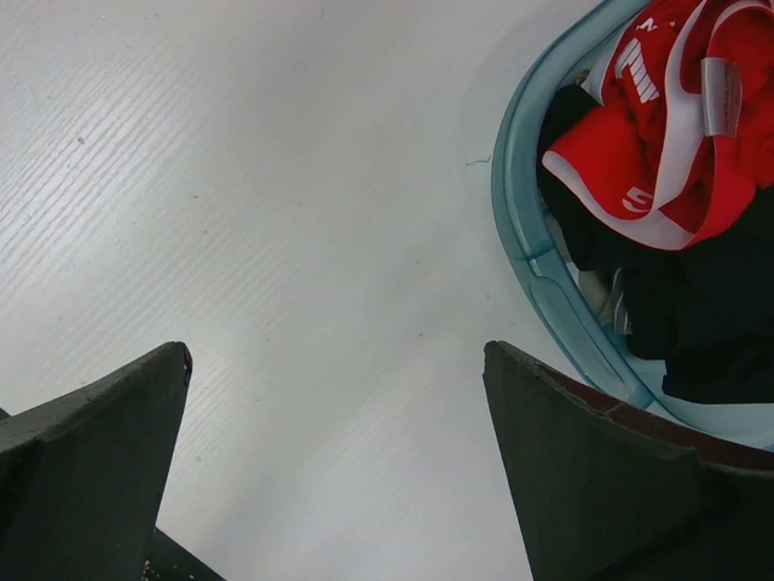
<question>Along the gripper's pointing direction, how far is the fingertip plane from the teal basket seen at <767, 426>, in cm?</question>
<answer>3.9</answer>
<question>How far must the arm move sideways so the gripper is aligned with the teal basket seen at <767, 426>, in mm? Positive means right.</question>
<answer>232</answer>
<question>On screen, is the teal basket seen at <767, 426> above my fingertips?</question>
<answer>no</answer>
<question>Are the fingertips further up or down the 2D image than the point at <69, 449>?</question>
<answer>up</answer>
